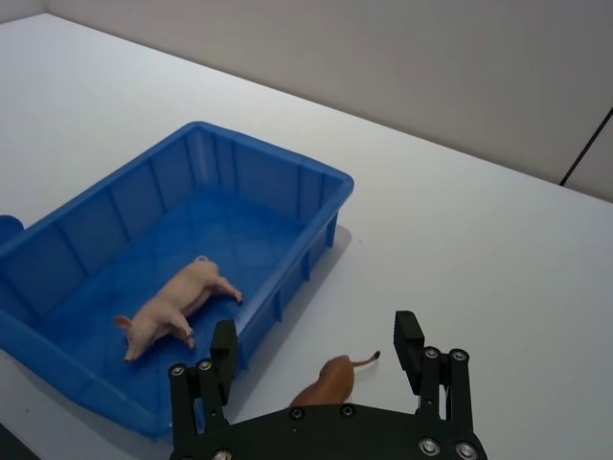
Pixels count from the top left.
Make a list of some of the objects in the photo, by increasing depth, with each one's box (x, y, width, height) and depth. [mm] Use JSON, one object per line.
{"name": "brown toy animal", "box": [290, 351, 90, 56], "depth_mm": 222}
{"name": "pink toy pig", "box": [114, 256, 128, 106], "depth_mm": 268}
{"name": "blue plastic object", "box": [0, 122, 353, 315], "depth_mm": 385}

